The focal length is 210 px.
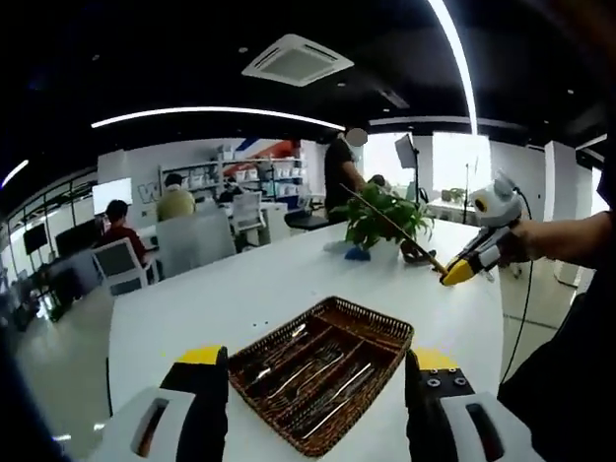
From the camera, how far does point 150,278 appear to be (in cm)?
142.9

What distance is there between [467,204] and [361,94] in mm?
2713

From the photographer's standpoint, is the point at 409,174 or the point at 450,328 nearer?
the point at 450,328

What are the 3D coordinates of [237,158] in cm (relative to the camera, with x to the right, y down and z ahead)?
(-171.4, -177.6, 460.6)

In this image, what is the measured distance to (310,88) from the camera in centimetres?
304.6

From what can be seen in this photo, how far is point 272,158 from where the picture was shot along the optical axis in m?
5.233

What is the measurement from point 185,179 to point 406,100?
4.851 meters

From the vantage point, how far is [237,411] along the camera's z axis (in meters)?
0.253

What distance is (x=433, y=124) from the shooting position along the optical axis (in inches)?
156.05

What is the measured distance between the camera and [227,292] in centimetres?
69.0

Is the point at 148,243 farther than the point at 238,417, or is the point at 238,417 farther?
the point at 148,243

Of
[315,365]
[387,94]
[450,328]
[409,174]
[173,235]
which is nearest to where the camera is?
[315,365]

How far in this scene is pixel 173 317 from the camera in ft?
1.725

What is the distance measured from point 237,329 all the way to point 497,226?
0.620 meters

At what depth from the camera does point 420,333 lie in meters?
0.420

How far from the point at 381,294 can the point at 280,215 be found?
2.633m

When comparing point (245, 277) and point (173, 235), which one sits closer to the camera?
point (245, 277)

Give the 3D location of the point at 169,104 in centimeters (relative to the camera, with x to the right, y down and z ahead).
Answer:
(-260.1, -241.0, 269.2)

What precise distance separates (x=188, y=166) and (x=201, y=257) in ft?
12.308

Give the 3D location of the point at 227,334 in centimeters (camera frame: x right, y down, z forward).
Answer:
(-21.9, 26.8, 47.3)

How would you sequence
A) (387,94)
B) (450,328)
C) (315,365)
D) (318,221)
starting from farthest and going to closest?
(387,94)
(318,221)
(450,328)
(315,365)

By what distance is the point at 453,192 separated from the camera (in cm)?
319.9

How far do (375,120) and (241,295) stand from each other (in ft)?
17.040
